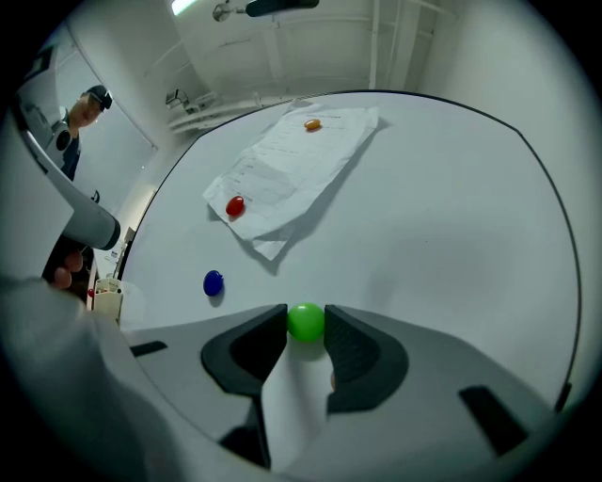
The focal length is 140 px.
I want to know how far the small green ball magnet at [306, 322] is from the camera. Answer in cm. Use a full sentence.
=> Seen from the camera, the small green ball magnet at [306, 322] lies at a depth of 9.9 cm.
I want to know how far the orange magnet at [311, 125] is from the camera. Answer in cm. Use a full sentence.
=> Seen from the camera, the orange magnet at [311, 125] lies at a depth of 20.3 cm.
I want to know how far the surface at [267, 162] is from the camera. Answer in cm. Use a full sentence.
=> Seen from the camera, the surface at [267, 162] lies at a depth of 20.2 cm.
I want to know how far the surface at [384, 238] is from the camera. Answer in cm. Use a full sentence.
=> Seen from the camera, the surface at [384, 238] lies at a depth of 11.2 cm.
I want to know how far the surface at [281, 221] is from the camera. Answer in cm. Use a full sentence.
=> Seen from the camera, the surface at [281, 221] lies at a depth of 13.9 cm.
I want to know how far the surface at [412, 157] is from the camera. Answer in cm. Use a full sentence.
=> Seen from the camera, the surface at [412, 157] lies at a depth of 13.1 cm.
